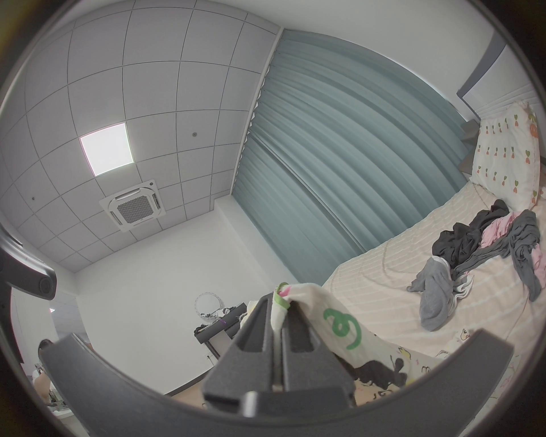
Looking at this photo, is the spot at pixel (370, 242) or the spot at pixel (222, 290) farther from where the picture was taken?
the spot at pixel (222, 290)

Which is at less depth: the spot at pixel (216, 266) or the spot at pixel (305, 130)?
the spot at pixel (305, 130)

farther from camera: the spot at pixel (213, 340) or the spot at pixel (302, 91)?
the spot at pixel (213, 340)

Measure the straight-line distance from the spot at pixel (213, 340) to the spot at pixel (216, 266). Give it in m.
around 1.41 m

Camera-to-spot at pixel (335, 195) range in m?
around 1.65 m

